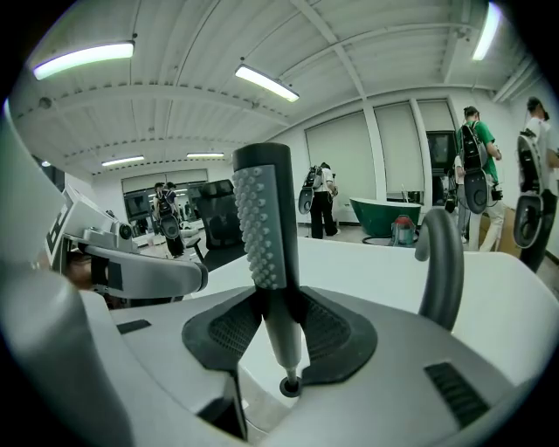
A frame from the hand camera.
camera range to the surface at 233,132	319 cm
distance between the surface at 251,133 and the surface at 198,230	409 cm
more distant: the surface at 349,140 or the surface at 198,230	the surface at 198,230
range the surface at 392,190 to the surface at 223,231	313 cm
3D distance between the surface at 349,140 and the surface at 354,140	10 cm
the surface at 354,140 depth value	244 cm
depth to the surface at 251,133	346 cm
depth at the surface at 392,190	222 cm
